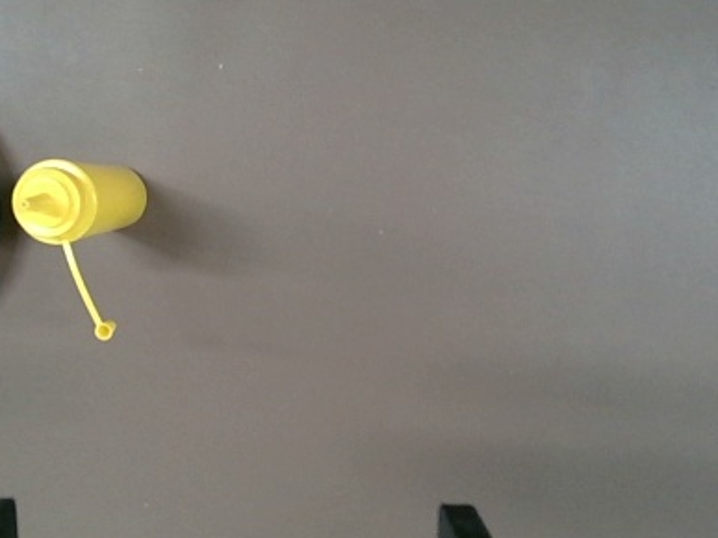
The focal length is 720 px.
### Estimate how far from the lens the yellow squeeze bottle at (84, 201) is. Answer in cm.
40.4 cm.

### What's the distance from my viewpoint to the spot at (477, 435) in cm?
56.3 cm.

### If I drew a straight line from the spot at (570, 525) to the yellow squeeze bottle at (84, 201), how long would it be in cm?
43.6 cm.

### Which one is more distant from the lens: the spot at (34, 214) or the spot at (570, 525)?
The spot at (570, 525).

### Let me know the depth of the spot at (381, 392). Answer in cm.
55.5 cm.

### Need depth of the spot at (696, 325) from the camera. Answer in cm.
56.0 cm.

### Tell me how far into the scene the spot at (572, 125) sits, measured from the camera. Answer in cm.
53.5 cm.

### What depth does the camera see the spot at (166, 62) at in cm?
51.5 cm.

